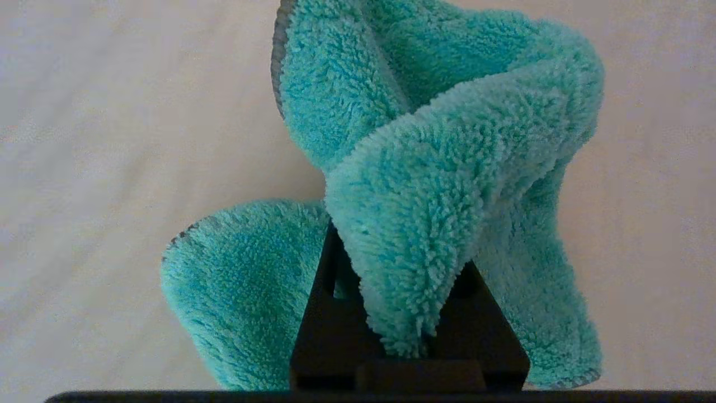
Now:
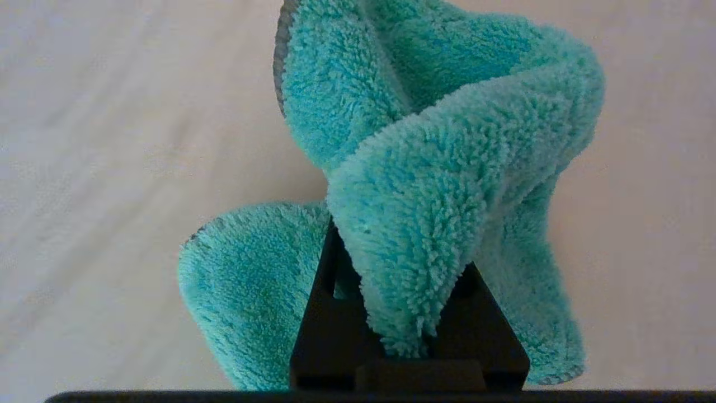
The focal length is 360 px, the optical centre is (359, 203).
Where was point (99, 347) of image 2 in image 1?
out of view
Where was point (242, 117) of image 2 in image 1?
[185, 142]
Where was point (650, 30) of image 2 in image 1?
[635, 39]
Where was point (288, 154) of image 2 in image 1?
[236, 184]
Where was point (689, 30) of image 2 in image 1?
[675, 39]
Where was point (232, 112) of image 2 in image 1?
[174, 136]
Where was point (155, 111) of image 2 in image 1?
[85, 137]
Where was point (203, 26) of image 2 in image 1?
[145, 38]
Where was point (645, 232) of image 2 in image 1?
[631, 261]
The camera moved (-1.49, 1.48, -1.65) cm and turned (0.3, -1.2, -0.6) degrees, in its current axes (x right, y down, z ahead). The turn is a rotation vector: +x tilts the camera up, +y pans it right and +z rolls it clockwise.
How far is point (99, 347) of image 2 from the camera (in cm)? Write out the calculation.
Match in image 1: out of view, so can't triangulate
Depth by eye: about 12.6 cm
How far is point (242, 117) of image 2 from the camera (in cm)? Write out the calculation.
Match in image 1: (185, 142)
Lens distortion: small
Without the rotation = (185, 142) rotated by (-0.3, 1.2, 0.6) degrees = (195, 143)
Shift in x = 195 - 242 = -47 px
Pixels from centre = 195 - 359 = -164 px
Depth = (focal length * move right - pixels from centre * move ahead) / shift = (360 * (-1.49) - (-164) * (-1.65)) / (-47) = (-536.4 - 270.6) / (-47) = -807 / (-47) = 17.2 cm
